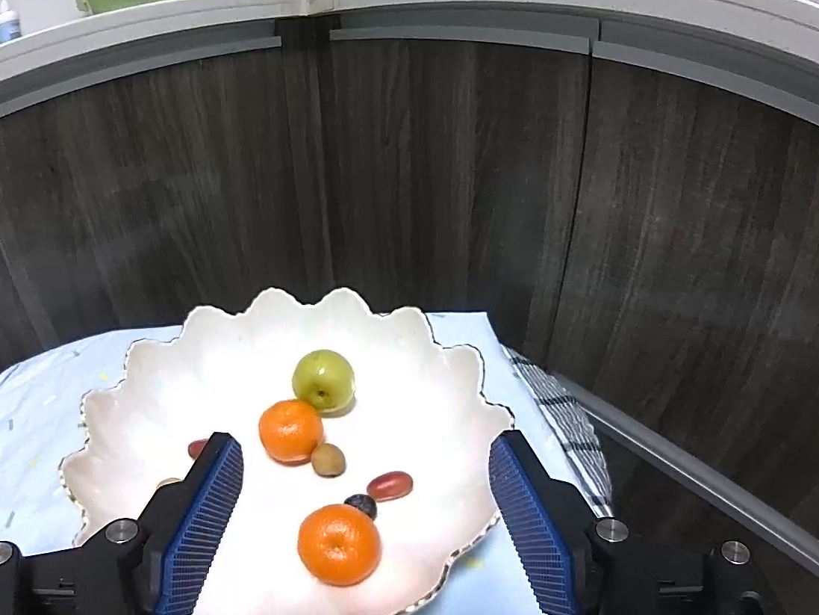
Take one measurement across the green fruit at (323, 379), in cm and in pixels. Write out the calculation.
Real size ≈ 4.7 cm
Opposite edges: (299, 362), (352, 399)
Size in pixels = √((352 - 299)² + (399 - 362)²) = 65 px
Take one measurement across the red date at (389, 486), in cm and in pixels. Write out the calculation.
Real size ≈ 3.1 cm
Opposite edges: (367, 492), (413, 480)
Size in pixels = √((413 - 367)² + (492 - 480)²) = 48 px
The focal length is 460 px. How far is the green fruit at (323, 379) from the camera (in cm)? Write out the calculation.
Depth = focal length × real size / size in pixels = 460 × 4.7 / 65 = 33.3 cm
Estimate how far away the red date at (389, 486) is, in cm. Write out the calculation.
Depth = focal length × real size / size in pixels = 460 × 3.1 / 48 = 29.7 cm
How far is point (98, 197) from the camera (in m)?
0.45
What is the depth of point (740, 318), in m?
0.26
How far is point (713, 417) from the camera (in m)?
0.30
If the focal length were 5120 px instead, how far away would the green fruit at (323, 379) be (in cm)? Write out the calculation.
Depth = focal length × real size / size in pixels = 5120 × 4.7 / 65 = 370.2 cm
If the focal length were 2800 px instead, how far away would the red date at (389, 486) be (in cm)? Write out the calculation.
Depth = focal length × real size / size in pixels = 2800 × 3.1 / 48 = 180.8 cm
